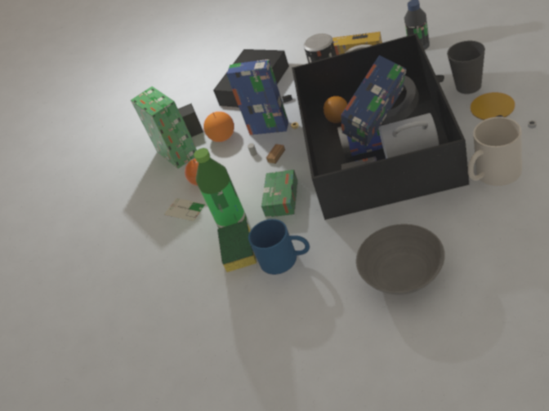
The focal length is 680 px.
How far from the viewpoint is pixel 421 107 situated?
1564 mm

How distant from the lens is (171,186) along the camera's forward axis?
1607 millimetres

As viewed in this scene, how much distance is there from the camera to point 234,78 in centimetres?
154.5

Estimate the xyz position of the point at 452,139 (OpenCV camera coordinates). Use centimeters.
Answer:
(36.9, -13.7, 140.8)

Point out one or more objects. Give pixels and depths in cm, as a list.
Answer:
- bowl [400, 258]: 127.4 cm
- coaster [492, 105]: 150.3 cm
- bottle [417, 23]: 166.3 cm
- mug [408, 135]: 137.2 cm

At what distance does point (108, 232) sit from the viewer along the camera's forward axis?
1.55 meters

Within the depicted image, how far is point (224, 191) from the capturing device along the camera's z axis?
1.37 metres

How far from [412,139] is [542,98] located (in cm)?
34.1

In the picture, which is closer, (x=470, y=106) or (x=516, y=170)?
(x=516, y=170)

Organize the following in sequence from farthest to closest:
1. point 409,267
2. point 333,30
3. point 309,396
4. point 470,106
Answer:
point 333,30
point 470,106
point 409,267
point 309,396

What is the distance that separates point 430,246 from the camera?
1248mm

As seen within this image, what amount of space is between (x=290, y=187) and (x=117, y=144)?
0.58 m

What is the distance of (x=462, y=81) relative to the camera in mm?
1532

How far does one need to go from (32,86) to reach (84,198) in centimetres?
66.3

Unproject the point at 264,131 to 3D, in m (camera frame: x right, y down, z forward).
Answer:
(-0.025, -0.180, 1.648)

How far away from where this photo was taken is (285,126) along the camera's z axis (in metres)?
1.63

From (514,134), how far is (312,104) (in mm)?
526

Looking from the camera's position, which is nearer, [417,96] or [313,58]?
[417,96]
